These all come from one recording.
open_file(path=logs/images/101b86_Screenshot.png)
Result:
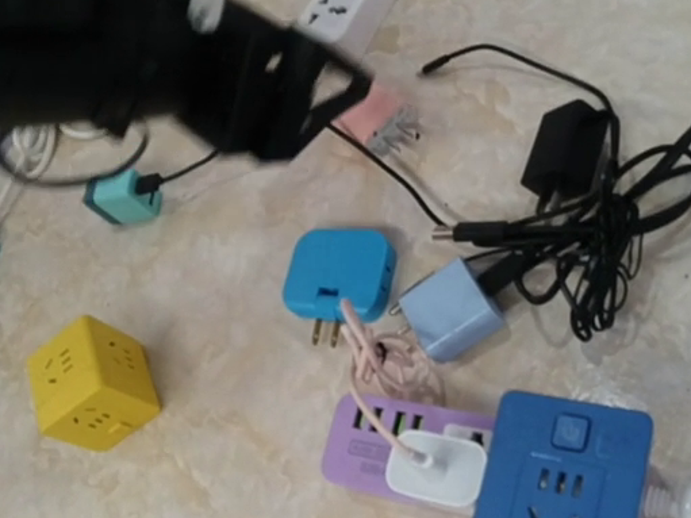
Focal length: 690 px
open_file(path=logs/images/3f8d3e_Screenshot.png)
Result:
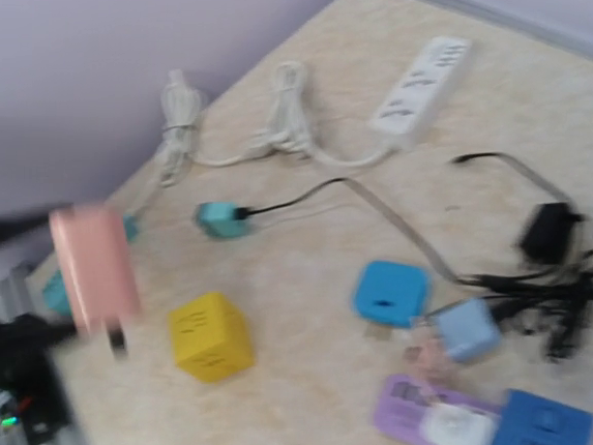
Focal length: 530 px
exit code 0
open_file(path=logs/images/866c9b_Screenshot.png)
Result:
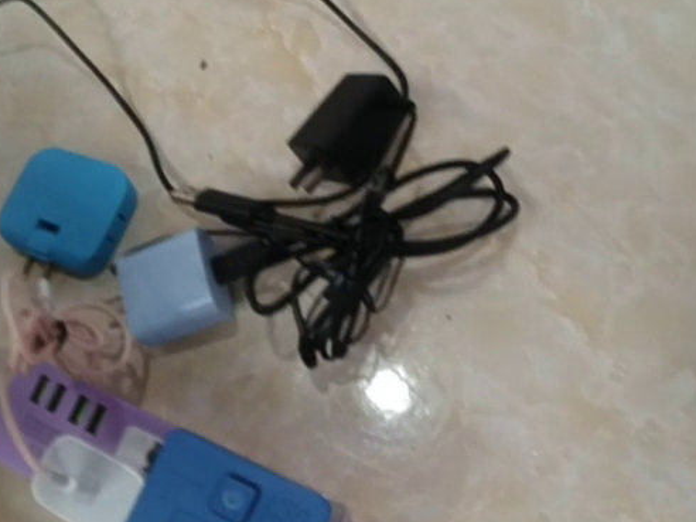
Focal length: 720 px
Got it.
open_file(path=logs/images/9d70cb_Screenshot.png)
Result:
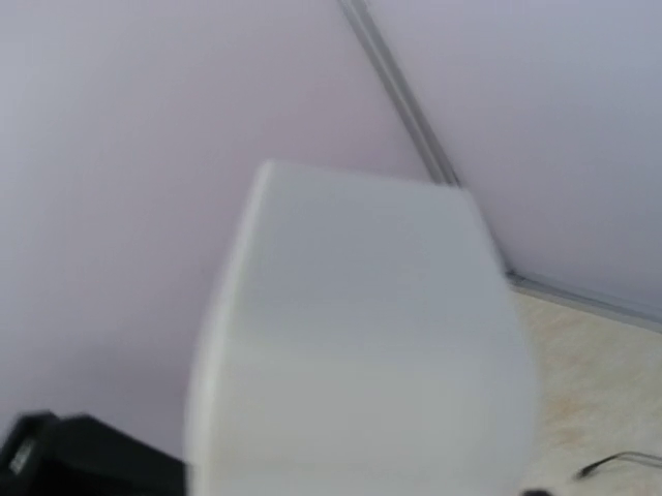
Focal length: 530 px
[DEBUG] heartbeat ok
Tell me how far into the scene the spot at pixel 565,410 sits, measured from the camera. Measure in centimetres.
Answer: 57.7
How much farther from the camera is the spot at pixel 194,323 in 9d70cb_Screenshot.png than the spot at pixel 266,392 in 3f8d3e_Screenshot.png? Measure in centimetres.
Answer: 25.9
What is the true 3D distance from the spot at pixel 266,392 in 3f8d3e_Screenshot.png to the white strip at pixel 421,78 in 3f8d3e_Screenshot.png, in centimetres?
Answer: 38.2
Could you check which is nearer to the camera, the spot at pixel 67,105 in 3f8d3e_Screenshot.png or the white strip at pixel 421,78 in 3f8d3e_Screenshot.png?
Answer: white strip at pixel 421,78 in 3f8d3e_Screenshot.png
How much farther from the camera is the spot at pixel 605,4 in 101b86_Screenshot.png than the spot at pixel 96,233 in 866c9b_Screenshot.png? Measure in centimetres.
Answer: 9.2
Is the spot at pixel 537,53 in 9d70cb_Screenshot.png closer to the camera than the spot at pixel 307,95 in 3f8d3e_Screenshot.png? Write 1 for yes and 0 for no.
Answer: 1
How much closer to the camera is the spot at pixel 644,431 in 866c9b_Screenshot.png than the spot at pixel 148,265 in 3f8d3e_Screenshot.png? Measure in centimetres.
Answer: 34.6
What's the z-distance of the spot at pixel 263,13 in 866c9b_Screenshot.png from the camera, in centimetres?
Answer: 40.0
